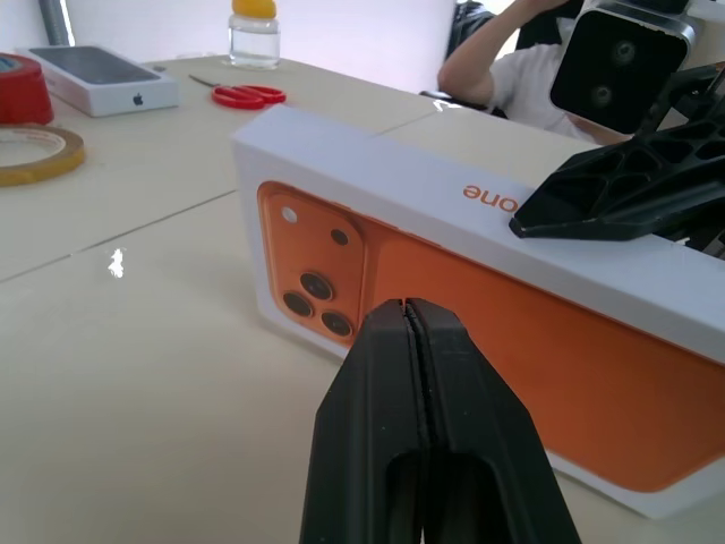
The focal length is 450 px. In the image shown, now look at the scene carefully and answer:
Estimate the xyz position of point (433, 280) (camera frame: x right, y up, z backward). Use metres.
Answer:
(0.023, -0.002, -0.143)

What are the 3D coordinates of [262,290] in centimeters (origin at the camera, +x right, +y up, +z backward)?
(-4.5, -0.7, -20.2)

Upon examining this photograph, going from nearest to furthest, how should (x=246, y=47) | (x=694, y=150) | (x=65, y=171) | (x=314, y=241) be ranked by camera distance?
(x=694, y=150)
(x=314, y=241)
(x=65, y=171)
(x=246, y=47)

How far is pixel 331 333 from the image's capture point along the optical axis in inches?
7.76

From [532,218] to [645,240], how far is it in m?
0.031

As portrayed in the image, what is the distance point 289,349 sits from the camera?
8.35 inches

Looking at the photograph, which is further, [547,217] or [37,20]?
[37,20]

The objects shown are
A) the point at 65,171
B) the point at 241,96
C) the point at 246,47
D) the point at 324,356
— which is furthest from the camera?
the point at 246,47

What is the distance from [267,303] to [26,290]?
0.420 feet

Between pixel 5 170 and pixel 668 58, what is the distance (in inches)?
15.17

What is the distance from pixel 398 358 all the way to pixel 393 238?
7.8 centimetres

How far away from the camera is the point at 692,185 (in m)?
0.116

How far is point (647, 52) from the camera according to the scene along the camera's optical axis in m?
0.162

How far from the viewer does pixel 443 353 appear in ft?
0.231

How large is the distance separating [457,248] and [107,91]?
44.2 centimetres

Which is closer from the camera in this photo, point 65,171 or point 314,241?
point 314,241

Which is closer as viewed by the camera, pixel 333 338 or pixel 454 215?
pixel 454 215

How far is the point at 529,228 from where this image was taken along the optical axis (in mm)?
121

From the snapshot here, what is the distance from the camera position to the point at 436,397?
63mm

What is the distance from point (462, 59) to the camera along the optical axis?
956 mm

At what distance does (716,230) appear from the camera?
132 mm

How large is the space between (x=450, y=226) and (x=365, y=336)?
0.209 feet

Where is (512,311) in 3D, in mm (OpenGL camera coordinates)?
(45, -11, -133)
